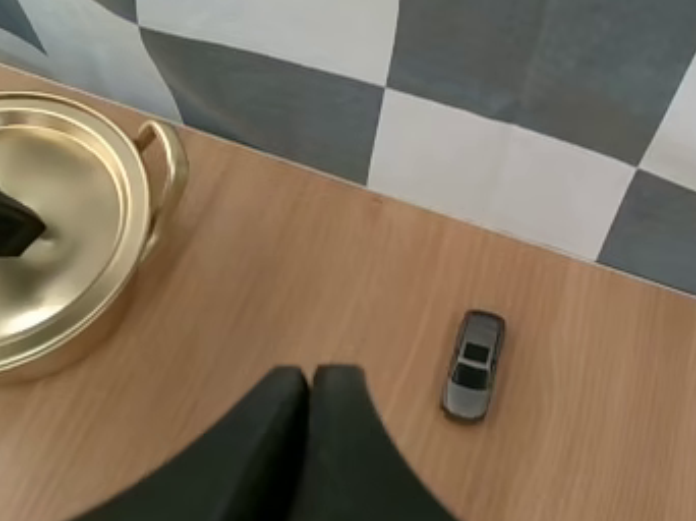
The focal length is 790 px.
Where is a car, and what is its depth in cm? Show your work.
Pixel: (471, 367)
Opposite edges: (461, 419), (487, 312)
Size in pixels = √((487 − 461)² + (419 − 312)²) = 110 px
Actual size ≈ 6.3 cm
Depth = focal length × actual size / size in pixels = 790 × 6.3 / 110 = 45.2 cm
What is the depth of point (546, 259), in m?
0.510
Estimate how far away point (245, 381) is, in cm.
45.2
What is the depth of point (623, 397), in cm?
46.4
